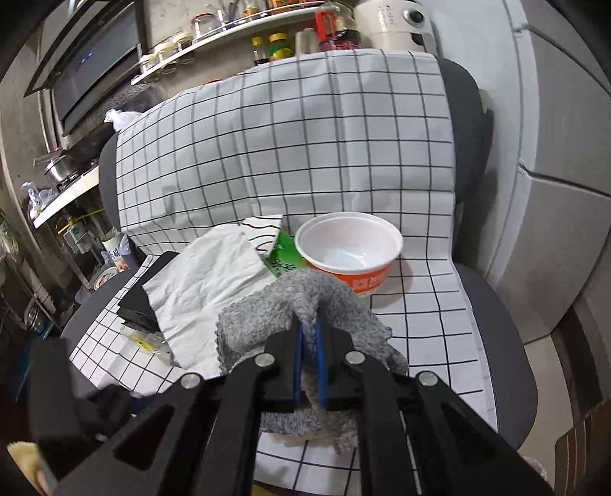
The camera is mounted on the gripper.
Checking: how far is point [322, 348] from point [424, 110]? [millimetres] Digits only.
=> 334
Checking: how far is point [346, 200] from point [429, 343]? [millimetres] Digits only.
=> 231
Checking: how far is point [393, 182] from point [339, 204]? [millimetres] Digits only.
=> 89
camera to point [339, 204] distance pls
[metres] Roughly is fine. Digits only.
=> 0.35
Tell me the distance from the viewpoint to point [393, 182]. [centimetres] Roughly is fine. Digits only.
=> 31
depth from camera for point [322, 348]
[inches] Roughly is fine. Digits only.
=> 3
